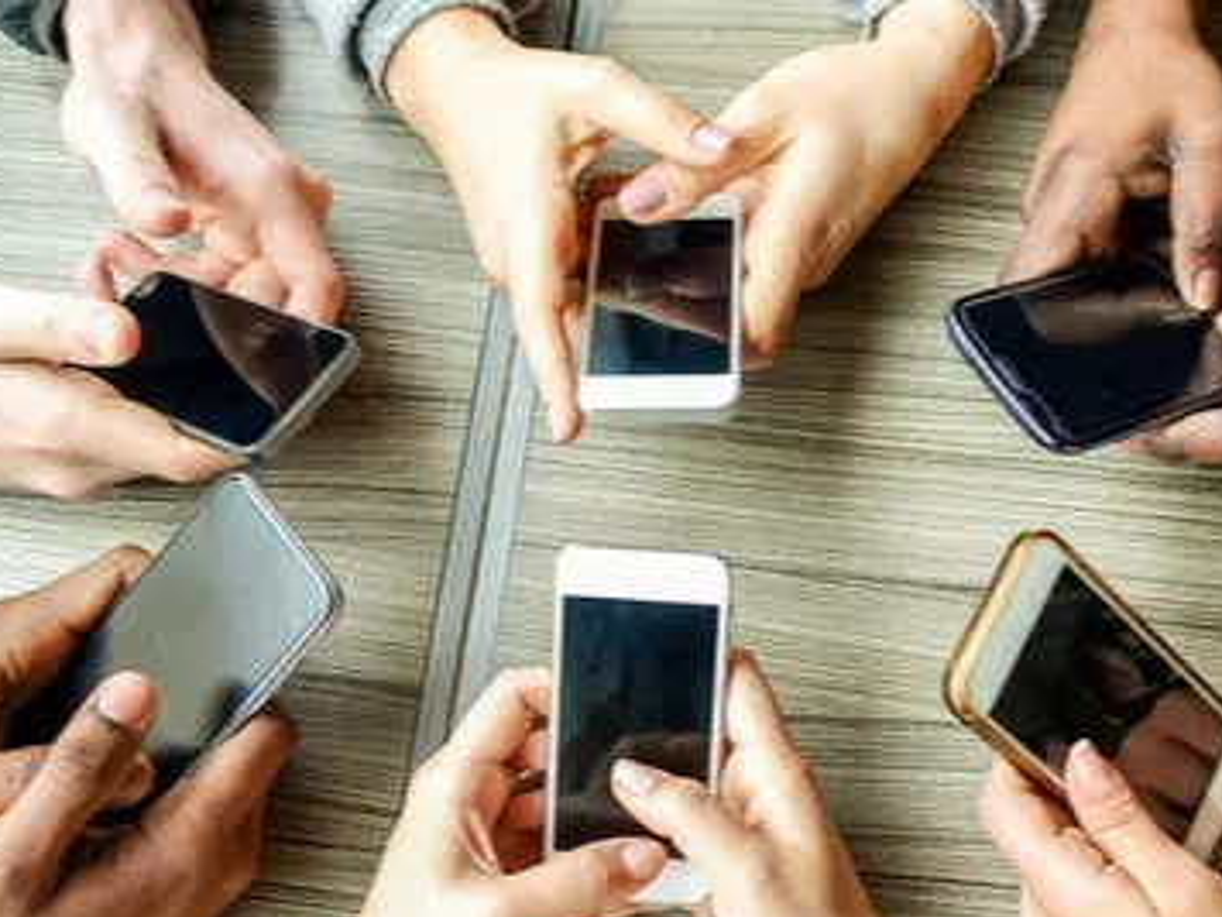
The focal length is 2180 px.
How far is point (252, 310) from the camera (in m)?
0.828
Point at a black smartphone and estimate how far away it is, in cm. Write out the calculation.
Position in the image: (200, 630)
Opposite edges: (8, 746), (300, 540)
Size in the image = sqrt((300 - 8)**2 + (746 - 540)**2) = 357 px
True size ~ 12.8 cm
Depth = focal length * true size / size in the image = 2180 * 12.8 / 357 = 78.2 cm
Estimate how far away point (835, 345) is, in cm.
85.8
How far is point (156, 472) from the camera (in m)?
0.812
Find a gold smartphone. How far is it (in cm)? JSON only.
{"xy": [1096, 692], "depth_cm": 76.3}
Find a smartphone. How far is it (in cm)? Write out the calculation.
Position in the image: (633, 692)
Opposite edges: (636, 901), (647, 554)
Size in the image = sqrt((647 - 636)**2 + (901 - 554)**2) = 347 px
True size ~ 12.2 cm
Depth = focal length * true size / size in the image = 2180 * 12.2 / 347 = 76.6 cm
